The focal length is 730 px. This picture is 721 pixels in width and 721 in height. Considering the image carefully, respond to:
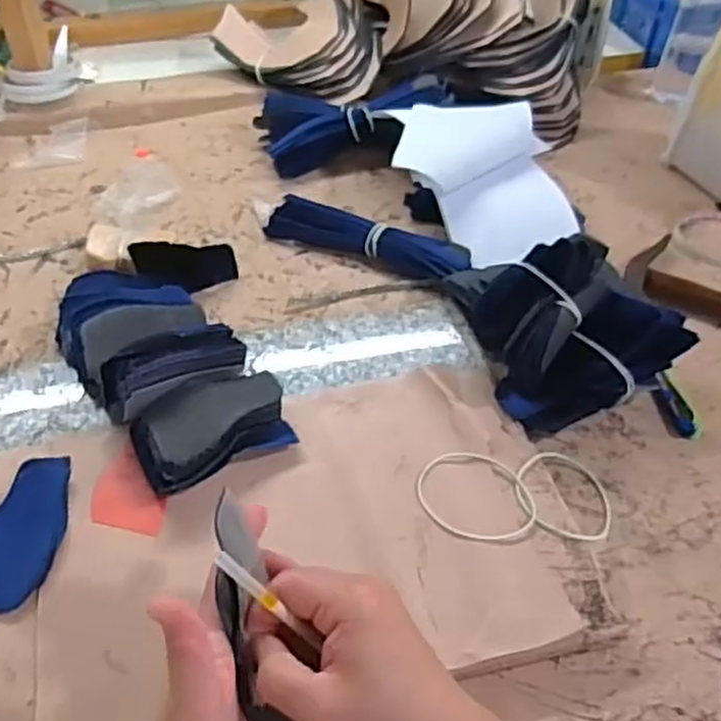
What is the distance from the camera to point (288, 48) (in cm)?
86.6

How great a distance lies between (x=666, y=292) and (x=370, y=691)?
483 millimetres

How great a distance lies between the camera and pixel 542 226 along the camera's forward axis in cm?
71.4

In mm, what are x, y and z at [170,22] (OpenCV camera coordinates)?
(-265, -470, 974)

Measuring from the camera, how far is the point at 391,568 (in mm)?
470

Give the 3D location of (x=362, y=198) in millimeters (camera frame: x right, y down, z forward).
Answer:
(1, -173, 770)

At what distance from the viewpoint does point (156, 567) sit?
46.0 cm

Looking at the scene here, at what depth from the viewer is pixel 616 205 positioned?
0.773 metres

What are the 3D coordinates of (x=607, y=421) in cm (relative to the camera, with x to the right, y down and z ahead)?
(19.0, 4.7, 58.4)

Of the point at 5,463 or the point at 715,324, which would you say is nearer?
the point at 5,463

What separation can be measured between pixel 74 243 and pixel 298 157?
252 mm

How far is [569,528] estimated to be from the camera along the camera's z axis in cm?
50.0

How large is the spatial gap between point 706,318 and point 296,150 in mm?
432

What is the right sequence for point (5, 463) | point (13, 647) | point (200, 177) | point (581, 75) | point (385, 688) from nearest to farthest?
point (385, 688) < point (13, 647) < point (5, 463) < point (200, 177) < point (581, 75)

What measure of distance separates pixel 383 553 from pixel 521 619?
90 mm

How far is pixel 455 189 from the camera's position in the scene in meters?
0.713

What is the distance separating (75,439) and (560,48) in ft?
2.255

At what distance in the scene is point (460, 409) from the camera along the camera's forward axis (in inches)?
21.71

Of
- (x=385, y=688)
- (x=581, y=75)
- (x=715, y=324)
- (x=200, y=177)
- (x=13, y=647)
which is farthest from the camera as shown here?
(x=581, y=75)

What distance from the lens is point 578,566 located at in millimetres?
478

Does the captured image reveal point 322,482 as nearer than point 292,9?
Yes

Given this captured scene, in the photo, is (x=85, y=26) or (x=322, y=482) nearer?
(x=322, y=482)

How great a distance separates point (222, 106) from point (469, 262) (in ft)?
1.318
